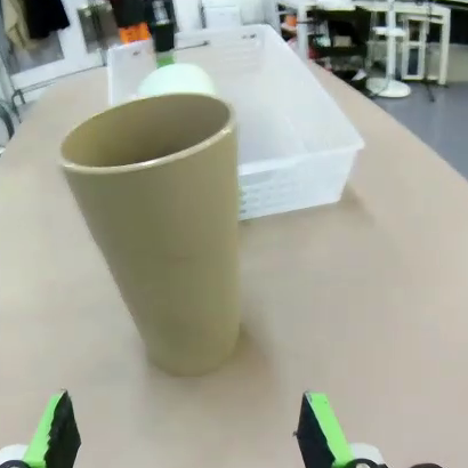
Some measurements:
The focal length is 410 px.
Prompt: What width must the gripper clear to close on the brown cup near <167, 247>?
Response: To fit around the brown cup near <167, 247>, the fingers should spread 71 mm.

Prompt: Is it the basket near <304, 136> or the brown cup near <167, 247> that's closer to the camera?
Response: Of the basket near <304, 136> and the brown cup near <167, 247>, the shallower in depth is the brown cup.

